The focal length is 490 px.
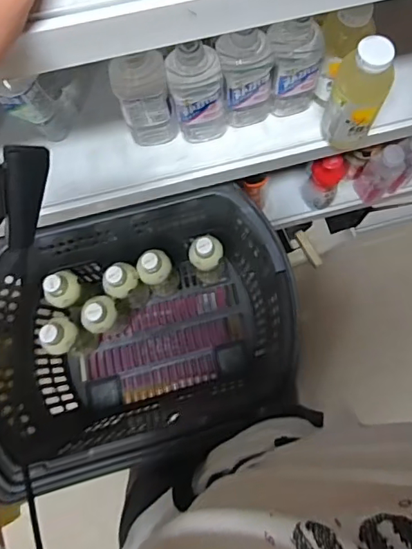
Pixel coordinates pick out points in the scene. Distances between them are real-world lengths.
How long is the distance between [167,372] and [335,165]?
1.818 feet

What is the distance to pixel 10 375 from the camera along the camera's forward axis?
91.8 cm

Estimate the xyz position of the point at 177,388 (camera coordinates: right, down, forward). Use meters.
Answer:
(-0.052, 0.215, 1.124)

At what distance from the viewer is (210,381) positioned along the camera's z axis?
112.2 cm

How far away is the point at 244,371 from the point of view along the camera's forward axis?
3.607 ft

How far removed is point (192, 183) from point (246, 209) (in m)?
0.099

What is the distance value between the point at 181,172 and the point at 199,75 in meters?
0.173

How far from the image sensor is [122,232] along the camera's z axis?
950 mm

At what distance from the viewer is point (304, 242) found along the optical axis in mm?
1279

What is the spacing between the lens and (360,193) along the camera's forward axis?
3.522 feet

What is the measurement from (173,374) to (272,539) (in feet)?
2.657

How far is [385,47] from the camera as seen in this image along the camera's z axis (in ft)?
1.551

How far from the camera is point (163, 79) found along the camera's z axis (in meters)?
0.545

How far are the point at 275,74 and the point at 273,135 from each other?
0.383 ft

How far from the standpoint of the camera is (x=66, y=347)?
95.3 centimetres

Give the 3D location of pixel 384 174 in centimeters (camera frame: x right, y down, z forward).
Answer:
(34.7, -19.4, 91.7)

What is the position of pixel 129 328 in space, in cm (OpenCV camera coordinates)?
(-15.8, 9.8, 113.3)
